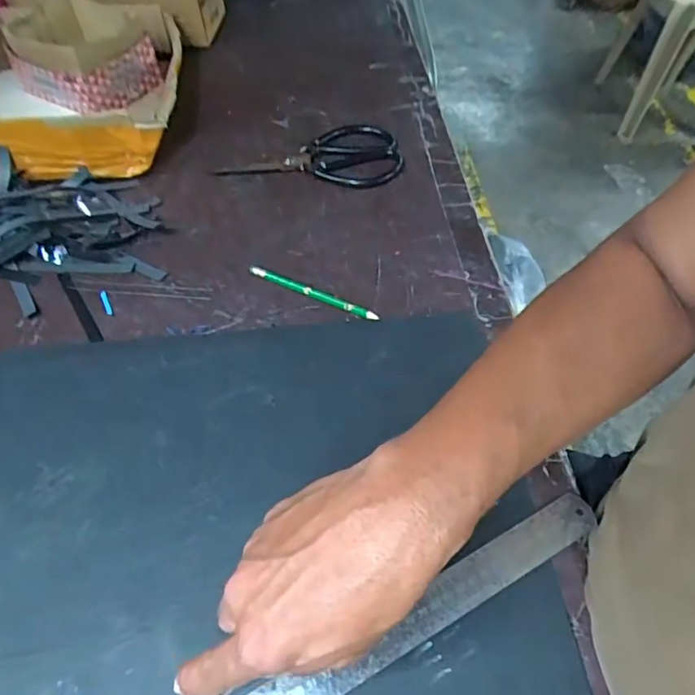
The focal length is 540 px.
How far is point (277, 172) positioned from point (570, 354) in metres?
0.442

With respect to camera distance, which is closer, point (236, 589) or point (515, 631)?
point (236, 589)

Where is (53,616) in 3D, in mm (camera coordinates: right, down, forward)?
(-190, 174, 349)

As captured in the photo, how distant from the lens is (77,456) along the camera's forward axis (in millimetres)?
412

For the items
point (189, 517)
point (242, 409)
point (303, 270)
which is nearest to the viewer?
point (189, 517)

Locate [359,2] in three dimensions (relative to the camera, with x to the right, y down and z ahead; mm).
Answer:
(20, -578, 902)

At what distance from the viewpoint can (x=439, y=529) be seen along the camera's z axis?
0.780ft

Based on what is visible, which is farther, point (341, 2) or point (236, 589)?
point (341, 2)

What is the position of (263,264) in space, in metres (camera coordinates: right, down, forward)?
(-0.085, -0.084, 0.541)

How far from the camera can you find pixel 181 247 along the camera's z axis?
55.9 centimetres

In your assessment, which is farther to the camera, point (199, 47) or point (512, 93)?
point (512, 93)

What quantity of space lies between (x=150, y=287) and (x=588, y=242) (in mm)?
1573

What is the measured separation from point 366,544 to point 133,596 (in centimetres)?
20.3

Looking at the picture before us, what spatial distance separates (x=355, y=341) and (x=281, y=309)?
80 millimetres

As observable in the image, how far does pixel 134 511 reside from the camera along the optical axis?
1.264 ft

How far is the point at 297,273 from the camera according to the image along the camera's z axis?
539 mm

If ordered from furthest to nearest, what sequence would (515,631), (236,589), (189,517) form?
(189,517)
(515,631)
(236,589)

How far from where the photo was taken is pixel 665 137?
209.3 centimetres

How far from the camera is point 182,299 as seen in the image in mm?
519

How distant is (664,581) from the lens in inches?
10.87

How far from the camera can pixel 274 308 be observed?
50.8cm

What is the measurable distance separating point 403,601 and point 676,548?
0.151 meters

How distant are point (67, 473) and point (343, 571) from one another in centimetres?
26.7
